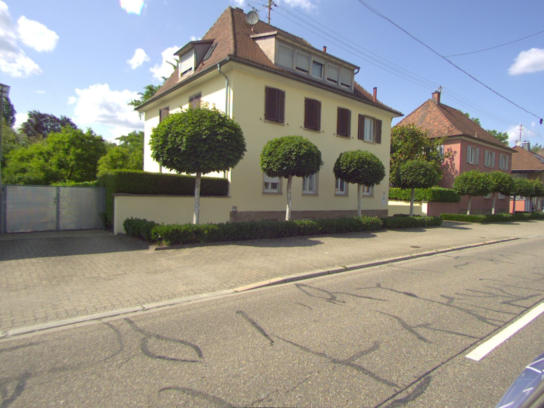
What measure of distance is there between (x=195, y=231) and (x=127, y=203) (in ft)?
11.3

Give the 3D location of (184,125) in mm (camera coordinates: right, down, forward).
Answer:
(-2467, -2122, 9405)

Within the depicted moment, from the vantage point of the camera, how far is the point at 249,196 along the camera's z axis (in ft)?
48.3

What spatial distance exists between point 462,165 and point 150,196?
26.1 m

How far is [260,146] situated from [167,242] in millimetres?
7231

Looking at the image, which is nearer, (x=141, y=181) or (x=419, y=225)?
(x=141, y=181)

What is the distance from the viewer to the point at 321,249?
951 centimetres

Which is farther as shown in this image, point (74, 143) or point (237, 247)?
point (74, 143)

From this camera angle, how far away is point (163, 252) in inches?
327

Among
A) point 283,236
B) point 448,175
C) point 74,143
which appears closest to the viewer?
point 283,236

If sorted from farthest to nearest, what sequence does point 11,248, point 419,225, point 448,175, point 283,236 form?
point 448,175, point 419,225, point 283,236, point 11,248

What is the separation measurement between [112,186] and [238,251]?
5.63 metres

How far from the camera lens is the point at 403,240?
39.5 feet

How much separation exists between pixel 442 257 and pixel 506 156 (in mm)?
32530

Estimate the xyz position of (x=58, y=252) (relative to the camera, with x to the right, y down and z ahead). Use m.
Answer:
(-4.94, 1.09, 7.76)

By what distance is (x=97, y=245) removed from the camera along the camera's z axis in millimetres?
9006

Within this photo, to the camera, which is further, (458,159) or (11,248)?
(458,159)

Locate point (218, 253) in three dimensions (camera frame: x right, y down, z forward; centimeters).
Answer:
(-133, 118, 842)

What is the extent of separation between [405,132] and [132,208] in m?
24.1

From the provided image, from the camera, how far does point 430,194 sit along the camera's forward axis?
25036 mm

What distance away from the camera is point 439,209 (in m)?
25.9

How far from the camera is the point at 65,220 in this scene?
11.6 m

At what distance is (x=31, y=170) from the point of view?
2452 cm
